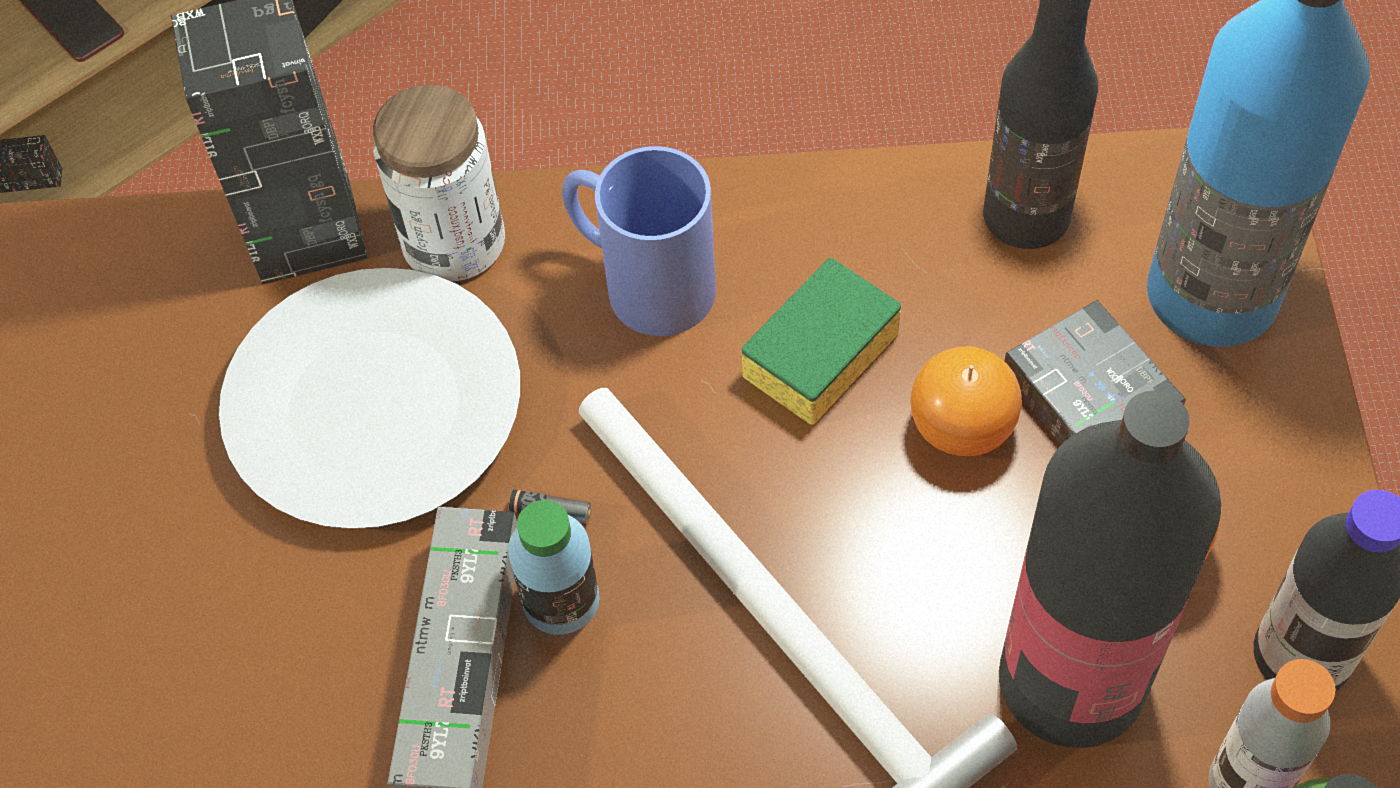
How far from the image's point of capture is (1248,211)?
3.809 ft

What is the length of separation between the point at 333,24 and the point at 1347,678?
1.891 metres

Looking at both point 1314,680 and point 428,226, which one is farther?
point 428,226

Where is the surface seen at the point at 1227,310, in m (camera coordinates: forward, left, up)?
(1.250, -0.335, 0.053)

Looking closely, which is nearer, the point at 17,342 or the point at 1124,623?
the point at 1124,623

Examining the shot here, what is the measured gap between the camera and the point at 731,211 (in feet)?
4.456

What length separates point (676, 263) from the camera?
1.240 meters

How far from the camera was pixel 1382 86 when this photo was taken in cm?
257.3

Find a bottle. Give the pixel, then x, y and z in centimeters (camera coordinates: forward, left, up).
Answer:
[1107, 573], at (95.5, -19.8, -8.7)

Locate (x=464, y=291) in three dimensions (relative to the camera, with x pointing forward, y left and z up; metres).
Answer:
(1.311, 0.157, 0.068)

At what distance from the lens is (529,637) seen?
3.941ft

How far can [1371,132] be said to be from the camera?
2536mm

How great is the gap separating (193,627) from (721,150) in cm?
146.5

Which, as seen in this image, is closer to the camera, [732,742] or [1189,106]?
[732,742]

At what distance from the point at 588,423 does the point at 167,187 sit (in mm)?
1474

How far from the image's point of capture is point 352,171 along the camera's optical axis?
2.567 m

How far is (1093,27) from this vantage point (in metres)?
2.643

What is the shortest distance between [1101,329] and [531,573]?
0.405 m
